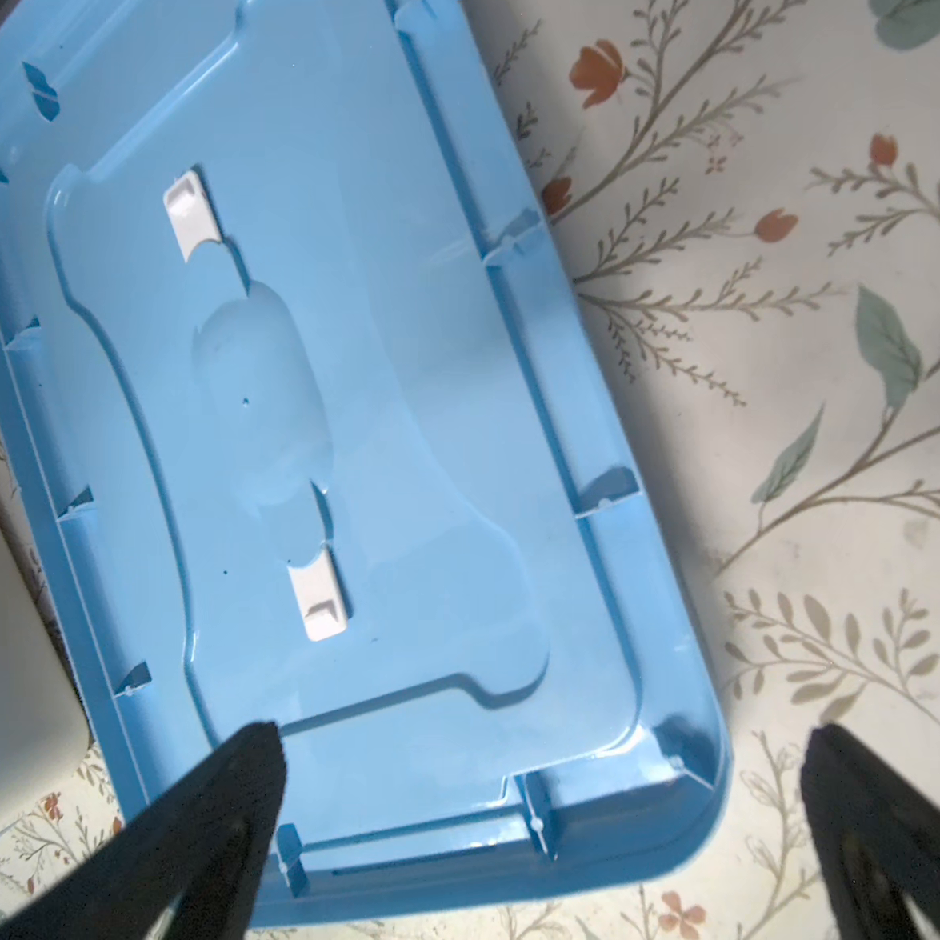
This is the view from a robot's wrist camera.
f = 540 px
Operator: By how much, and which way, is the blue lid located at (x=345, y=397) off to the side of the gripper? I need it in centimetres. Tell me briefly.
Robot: Close to 6.5 centimeters to the left.
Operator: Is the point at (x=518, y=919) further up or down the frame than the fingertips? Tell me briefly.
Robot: The point at (x=518, y=919) is further down in the frame.
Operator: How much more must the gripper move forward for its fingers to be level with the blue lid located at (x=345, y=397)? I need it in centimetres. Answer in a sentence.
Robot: I'd say 10.9 centimeters.
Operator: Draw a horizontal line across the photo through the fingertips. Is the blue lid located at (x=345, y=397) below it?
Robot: No.
